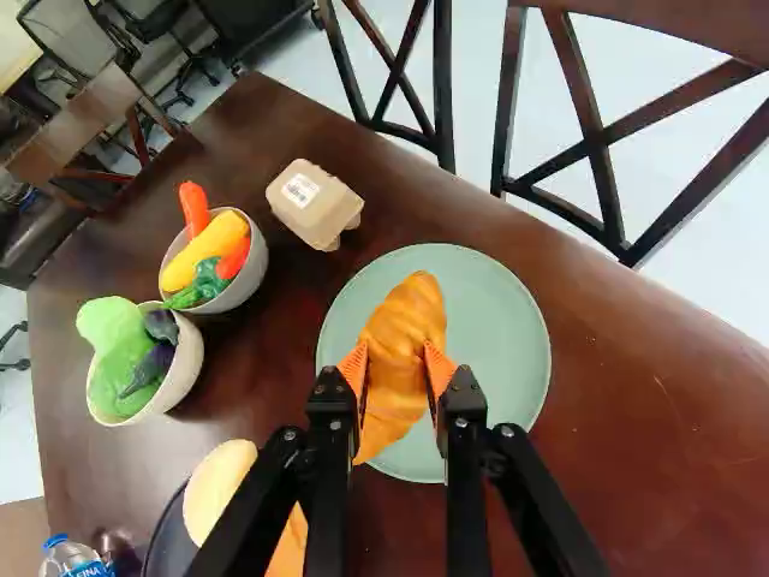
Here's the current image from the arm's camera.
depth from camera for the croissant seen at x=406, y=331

18.9 cm

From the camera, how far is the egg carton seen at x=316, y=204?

37.5 cm

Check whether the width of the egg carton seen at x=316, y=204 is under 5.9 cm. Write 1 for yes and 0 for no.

0

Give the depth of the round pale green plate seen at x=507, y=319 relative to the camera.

30.5 cm

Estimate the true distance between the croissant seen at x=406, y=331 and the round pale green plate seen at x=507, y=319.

16.1 cm

